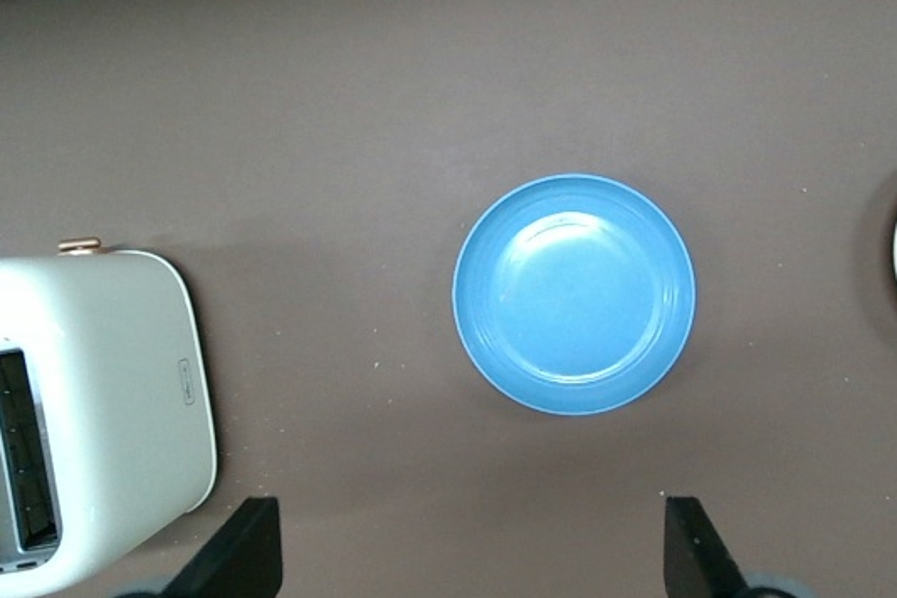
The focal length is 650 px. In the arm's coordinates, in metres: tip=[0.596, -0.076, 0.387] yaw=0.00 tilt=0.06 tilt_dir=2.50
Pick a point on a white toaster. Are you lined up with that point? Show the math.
White toaster: pixel (91, 390)
Going straight down, the gripper lands at: (528, 314)
Gap right in the picture ≈ -0.282 m
Gap up in the picture ≈ -0.027 m
Picture right, in the arm's axes = (cos(yaw), sin(yaw)) = (cos(0.00), sin(0.00)) = (1.000, 0.000)
Picture up, in the arm's axes = (-sin(yaw), cos(yaw)) = (0.000, 1.000)
Move = gap right * picture right + gap up * picture up = -0.282 * (1.000, 0.000) + (-0.027) * (0.000, 1.000) = (-0.282, -0.027) m
New position = tip + move = (0.596, -0.076) + (-0.282, -0.027) = (0.314, -0.103) m
Distance to move = sqrt((-0.282)^2 + (-0.027)^2) = 0.283 m
Lined up (within 0.02 m)? 0.283 >= 0.02, so no
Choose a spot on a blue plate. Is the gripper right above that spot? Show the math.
Blue plate: pixel (575, 291)
Going straight down, the gripper lands at: (528, 314)
Gap right in the picture ≈ 0.039 m
Gap up in the picture ≈ 0.019 m
Picture right, in the arm's axes = (cos(yaw), sin(yaw)) = (cos(0.00), sin(0.00)) = (1.000, 0.000)
Picture up, in the arm's axes = (-sin(yaw), cos(yaw)) = (0.000, 1.000)
Move = gap right * picture right + gap up * picture up = 0.039 * (1.000, 0.000) + 0.019 * (0.000, 1.000) = (0.039, 0.019) m
New position = tip + move = (0.596, -0.076) + (0.039, 0.019) = (0.635, -0.057) m
Distance to move = sqrt(0.039^2 + 0.019^2) = 0.043 m
Lined up (within 0.02 m)? 0.043 >= 0.02, so no
